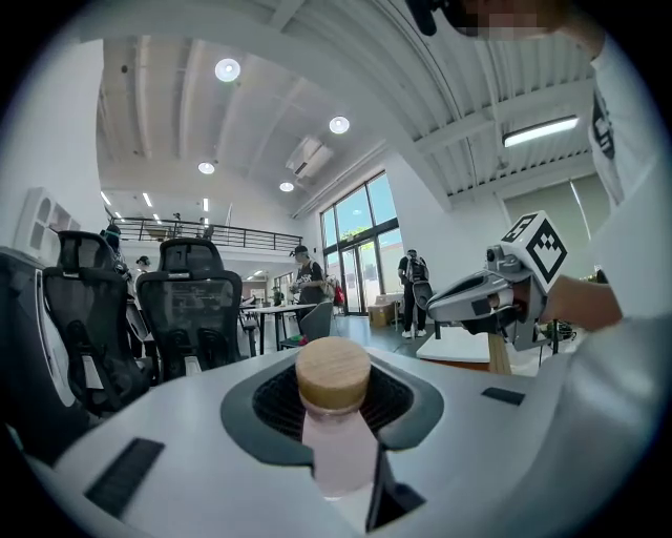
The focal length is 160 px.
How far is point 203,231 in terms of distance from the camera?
4.34m

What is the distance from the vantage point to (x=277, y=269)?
6.54 meters

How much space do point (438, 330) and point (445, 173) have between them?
8.799 ft

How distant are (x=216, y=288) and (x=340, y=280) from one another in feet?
16.50

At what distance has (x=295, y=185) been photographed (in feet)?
18.73

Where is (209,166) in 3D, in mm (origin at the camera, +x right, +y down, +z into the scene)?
(-3683, -3063, 3476)

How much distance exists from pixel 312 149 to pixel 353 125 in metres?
1.39

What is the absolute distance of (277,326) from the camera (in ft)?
5.34

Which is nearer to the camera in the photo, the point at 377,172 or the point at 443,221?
the point at 443,221

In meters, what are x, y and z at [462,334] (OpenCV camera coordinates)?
(0.924, 0.468, 0.907)

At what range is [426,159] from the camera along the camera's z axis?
5.775ft

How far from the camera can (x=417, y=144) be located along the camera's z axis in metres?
1.49

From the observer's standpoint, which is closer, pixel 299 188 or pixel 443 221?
pixel 443 221

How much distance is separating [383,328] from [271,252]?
15.600 ft

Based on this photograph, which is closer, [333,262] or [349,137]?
[349,137]

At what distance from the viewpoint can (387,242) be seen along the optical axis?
4400 mm

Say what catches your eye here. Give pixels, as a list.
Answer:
- pale pink bottle [334,447]

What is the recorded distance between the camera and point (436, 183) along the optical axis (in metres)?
2.13
